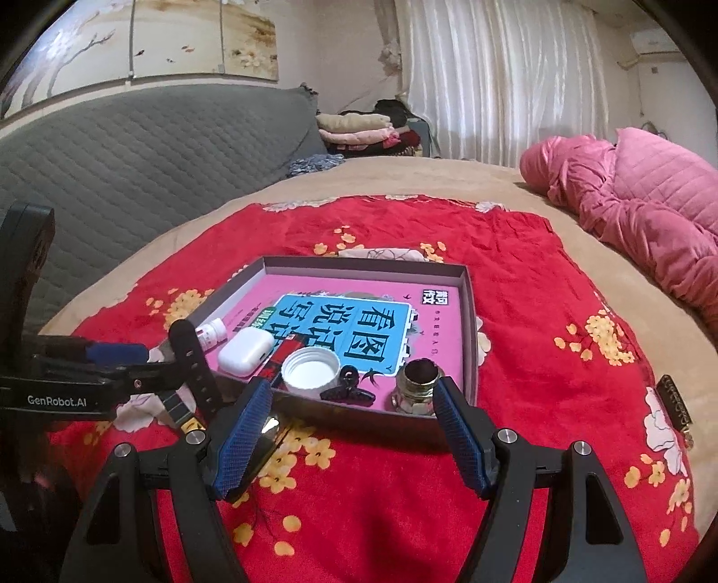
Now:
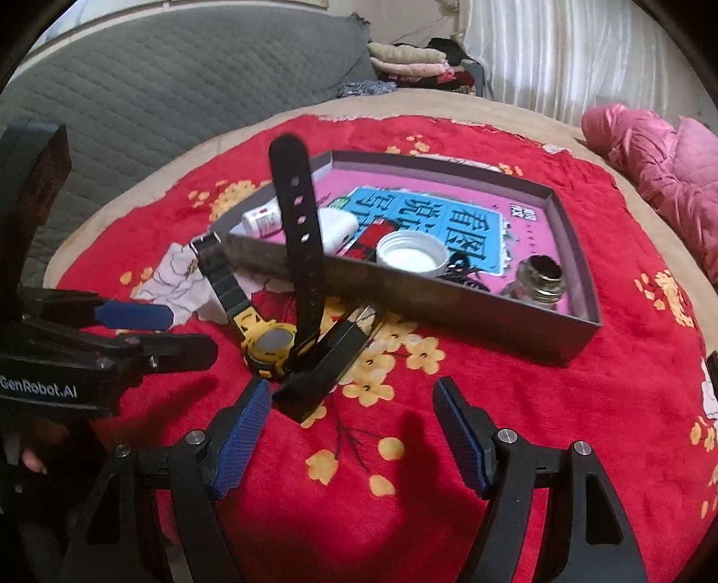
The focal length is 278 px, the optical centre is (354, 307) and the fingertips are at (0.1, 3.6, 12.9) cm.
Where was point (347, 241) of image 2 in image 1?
[264, 358]
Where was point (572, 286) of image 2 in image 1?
[467, 373]
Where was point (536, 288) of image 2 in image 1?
[412, 392]
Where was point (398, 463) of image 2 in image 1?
[297, 533]
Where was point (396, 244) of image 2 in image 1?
[301, 360]
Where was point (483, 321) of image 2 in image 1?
[364, 426]
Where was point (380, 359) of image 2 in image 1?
[286, 458]
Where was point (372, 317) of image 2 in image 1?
[277, 427]
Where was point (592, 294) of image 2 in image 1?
[475, 385]
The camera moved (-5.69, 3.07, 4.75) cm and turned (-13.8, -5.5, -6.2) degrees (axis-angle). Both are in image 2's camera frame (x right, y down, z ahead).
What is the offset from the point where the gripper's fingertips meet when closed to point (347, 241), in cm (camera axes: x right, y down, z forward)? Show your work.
Match in image 1: (264, 358)
Lens distortion: too large to triangulate
Depth by eye ≈ 21.6 cm
Right of the camera ≈ -0.5 cm
Down from the camera ≈ -5.3 cm
Offset = (right, down, depth) - fingertips = (-0.5, -5.3, 21.6) - (0.1, 3.6, 12.9) = (-0.6, -8.9, 8.7) cm
Between the fingers? no
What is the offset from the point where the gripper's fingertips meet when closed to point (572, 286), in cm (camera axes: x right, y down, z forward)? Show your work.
Match in image 1: (467, 373)
Lens distortion: too large to triangulate
Depth by eye ≈ 16.3 cm
Right of the camera ≈ 16.7 cm
Down from the camera ≈ -1.6 cm
Offset = (right, down, depth) - fingertips = (16.7, -1.6, 16.3) - (0.1, 3.6, 12.9) = (16.6, -5.2, 3.4) cm
Between the fingers? no
